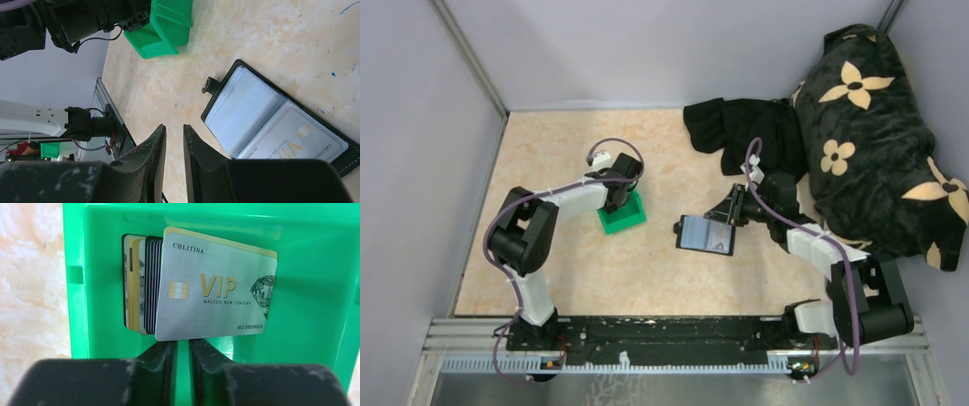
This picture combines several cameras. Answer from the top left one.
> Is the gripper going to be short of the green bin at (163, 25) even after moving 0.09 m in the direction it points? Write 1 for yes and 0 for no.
1
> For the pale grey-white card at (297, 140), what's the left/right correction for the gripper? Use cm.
11.6 cm right
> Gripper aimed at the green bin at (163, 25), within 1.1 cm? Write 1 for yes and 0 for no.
0
